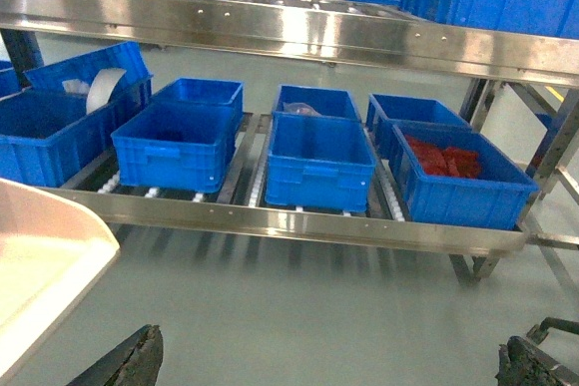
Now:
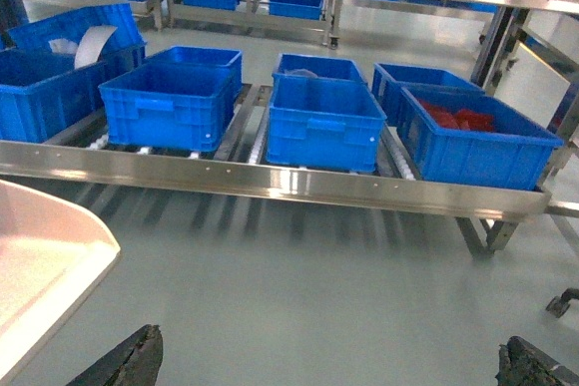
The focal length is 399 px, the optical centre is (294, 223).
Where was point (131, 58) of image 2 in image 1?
[138, 92]
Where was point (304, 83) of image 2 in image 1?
[302, 122]
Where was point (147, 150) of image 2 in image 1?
[154, 191]
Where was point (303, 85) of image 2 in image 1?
[301, 124]
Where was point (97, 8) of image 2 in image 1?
[107, 50]
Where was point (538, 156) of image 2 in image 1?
[516, 199]
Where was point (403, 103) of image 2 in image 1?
[395, 139]
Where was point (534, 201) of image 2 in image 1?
[514, 240]
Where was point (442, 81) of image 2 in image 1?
[433, 115]
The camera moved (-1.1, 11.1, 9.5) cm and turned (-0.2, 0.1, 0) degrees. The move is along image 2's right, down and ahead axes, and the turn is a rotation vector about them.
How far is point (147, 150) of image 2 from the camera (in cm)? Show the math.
Same point in image 1: (154, 191)
Lens distortion: small
Corrected for the turn = (154, 191) rotated by (0.2, -0.1, 0) degrees = (153, 190)
Shift in y = 190 - 150 = 40 px
Pixels from centre = 190 - 223 = -33 px
Depth = (focal length · move down - pixels from centre · move ahead) / shift = (399 · 11.1 - (-33) · 9.5) / 40 = (4428.9 - (-313.5)) / 40 = 4742.4 / 40 = 118.6 cm
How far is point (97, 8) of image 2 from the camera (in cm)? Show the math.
Same point in image 1: (107, 50)
Lens distortion: small
Corrected for the turn = (107, 50) rotated by (0.2, -0.1, 0) degrees = (106, 48)
Shift in y = 48 - 8 = 40 px
Pixels from centre = 48 - 223 = -175 px
Depth = (focal length · move down - pixels from centre · move ahead) / shift = (399 · 11.1 - (-175) · 9.5) / 40 = (4428.9 - (-1662.5)) / 40 = 6091.4 / 40 = 152.3 cm
